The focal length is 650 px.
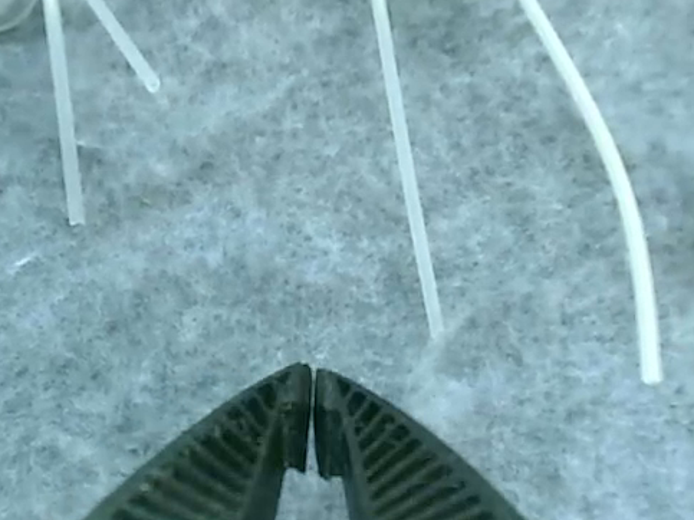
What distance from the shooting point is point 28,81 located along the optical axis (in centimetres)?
14.8

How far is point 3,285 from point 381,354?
0.082 metres

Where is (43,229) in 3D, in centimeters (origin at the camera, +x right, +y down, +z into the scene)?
(-6.6, -0.7, 14.3)

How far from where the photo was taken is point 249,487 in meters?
0.092

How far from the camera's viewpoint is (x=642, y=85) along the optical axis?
14.3cm

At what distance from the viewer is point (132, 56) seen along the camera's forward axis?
0.148 metres

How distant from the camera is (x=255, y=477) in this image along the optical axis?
0.308 ft

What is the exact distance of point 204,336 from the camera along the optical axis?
137 millimetres

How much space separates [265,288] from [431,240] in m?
0.037

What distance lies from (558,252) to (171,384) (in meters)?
0.087

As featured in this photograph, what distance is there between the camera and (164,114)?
0.478 feet

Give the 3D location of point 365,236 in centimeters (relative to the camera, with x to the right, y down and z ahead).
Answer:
(0.4, -0.5, 14.0)

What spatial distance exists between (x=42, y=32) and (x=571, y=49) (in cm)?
12.0

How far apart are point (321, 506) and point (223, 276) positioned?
5.2 cm

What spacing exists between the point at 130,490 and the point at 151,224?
0.216ft

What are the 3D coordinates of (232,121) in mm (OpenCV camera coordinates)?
(-26, -31, 145)

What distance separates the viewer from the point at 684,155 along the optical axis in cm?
14.1

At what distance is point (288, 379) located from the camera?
0.390 feet
